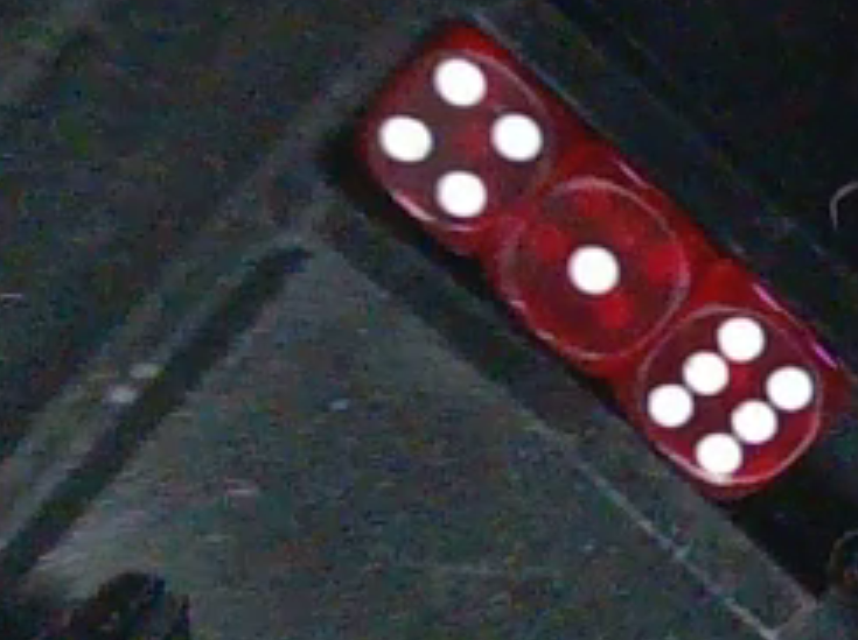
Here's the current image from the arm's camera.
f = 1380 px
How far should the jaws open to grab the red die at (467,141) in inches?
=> 0.6 inches
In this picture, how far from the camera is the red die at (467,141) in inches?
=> 4.9 inches
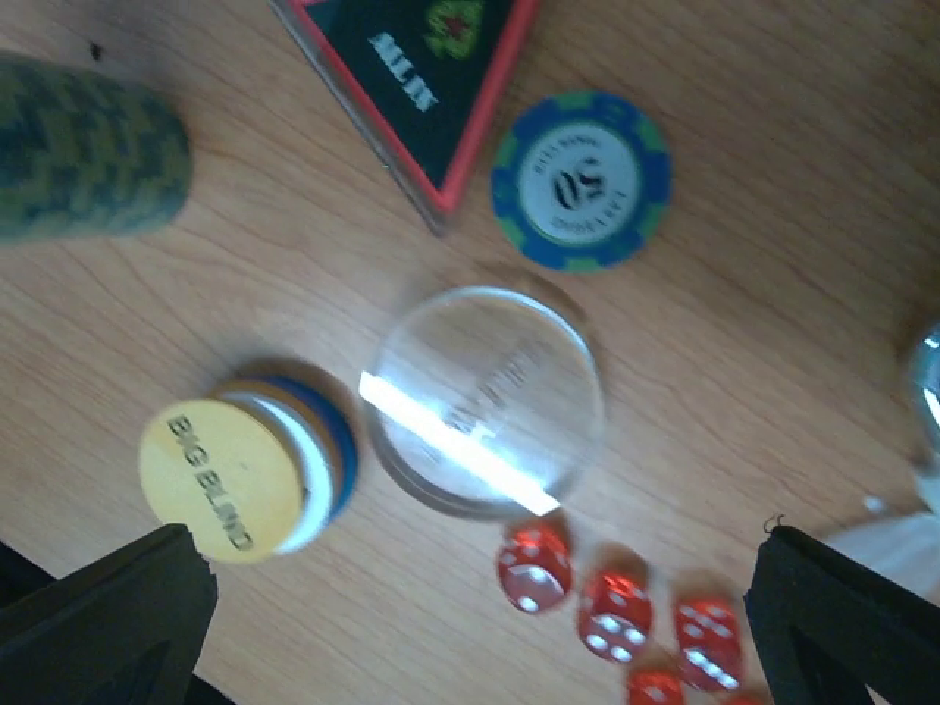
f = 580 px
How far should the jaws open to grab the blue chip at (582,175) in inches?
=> 1.6 inches
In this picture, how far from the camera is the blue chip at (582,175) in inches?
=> 5.1 inches
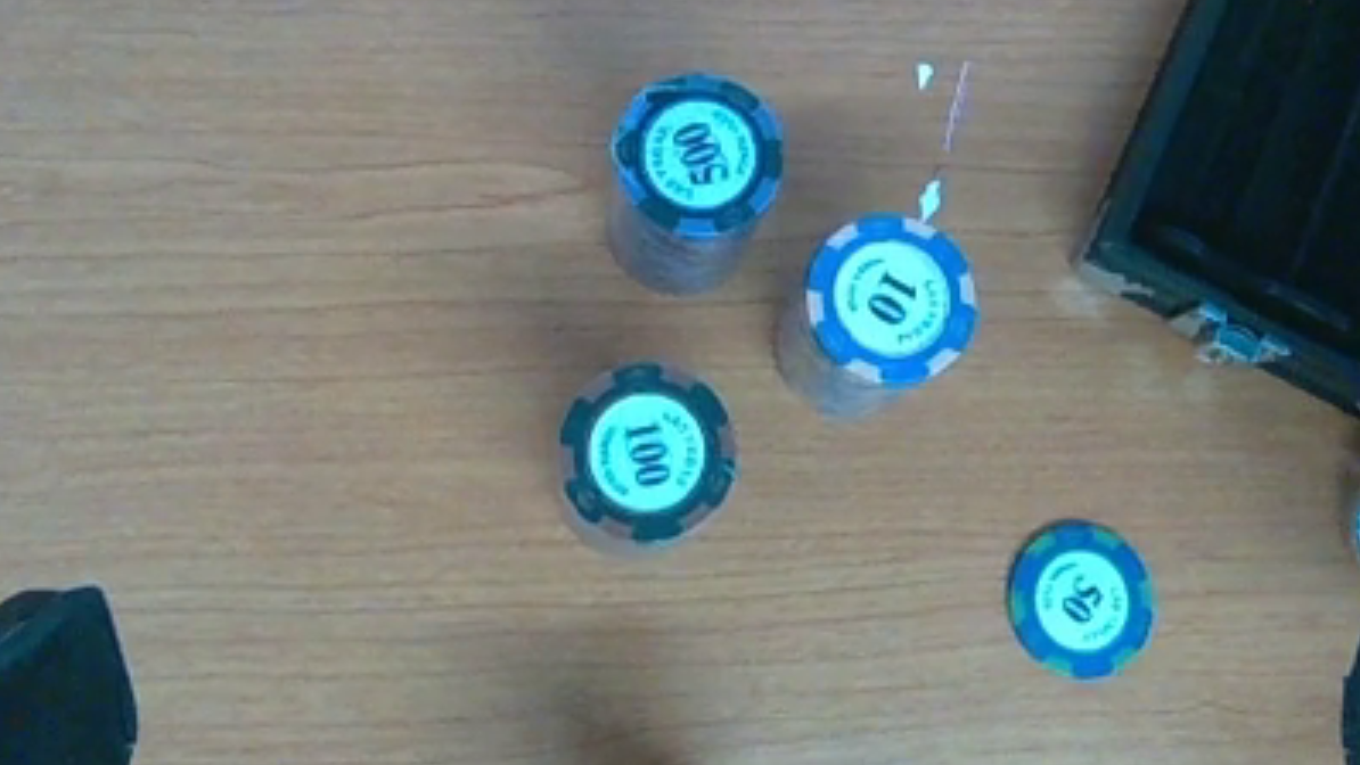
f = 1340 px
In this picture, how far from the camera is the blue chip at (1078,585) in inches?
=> 14.2 inches
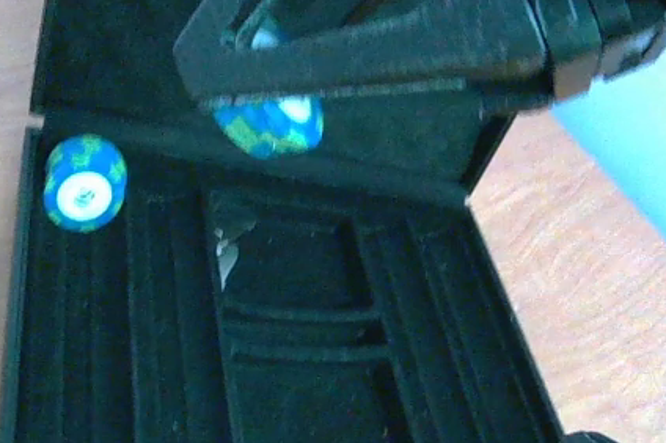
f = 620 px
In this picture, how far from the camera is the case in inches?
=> 13.1 inches
